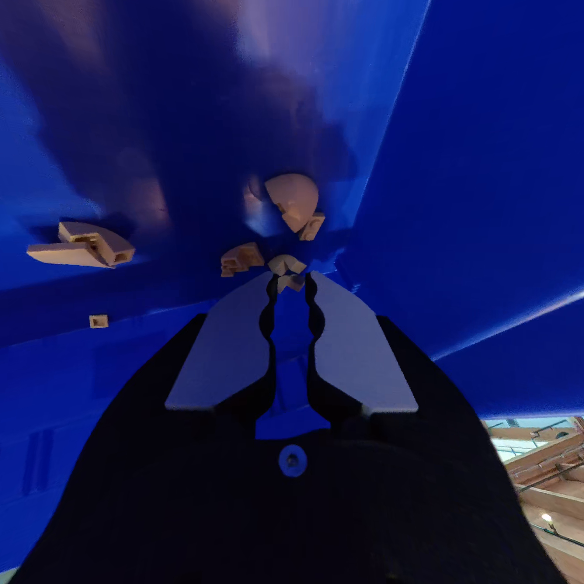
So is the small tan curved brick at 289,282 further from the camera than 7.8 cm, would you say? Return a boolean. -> true
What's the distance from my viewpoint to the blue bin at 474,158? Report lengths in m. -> 0.064 m
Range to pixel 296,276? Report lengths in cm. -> 15.2 cm
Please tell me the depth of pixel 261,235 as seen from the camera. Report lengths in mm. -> 119 mm
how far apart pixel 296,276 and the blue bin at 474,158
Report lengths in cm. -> 10.2 cm
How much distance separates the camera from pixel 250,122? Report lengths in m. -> 0.076 m
